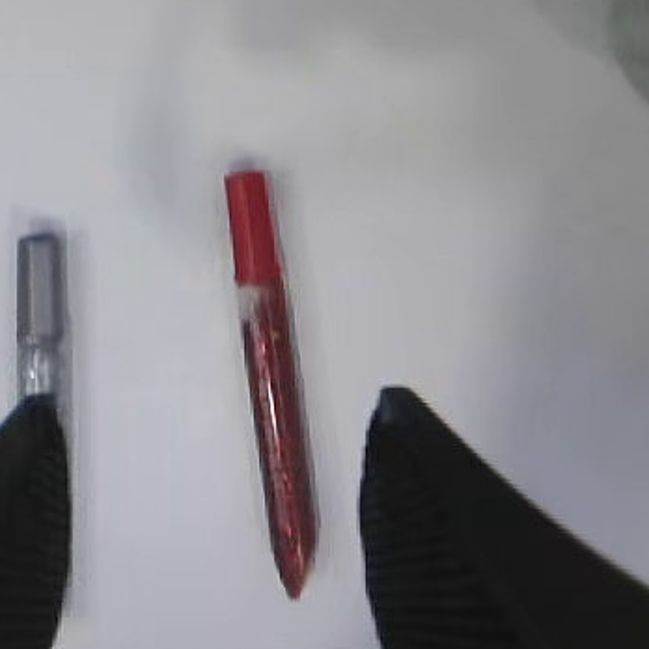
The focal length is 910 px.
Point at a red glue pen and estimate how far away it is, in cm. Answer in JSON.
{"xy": [265, 370], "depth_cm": 26.0}
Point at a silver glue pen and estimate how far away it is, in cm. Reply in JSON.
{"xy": [38, 314], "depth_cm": 26.8}
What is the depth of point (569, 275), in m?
0.257
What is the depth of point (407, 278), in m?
0.263
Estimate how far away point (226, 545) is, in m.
0.281
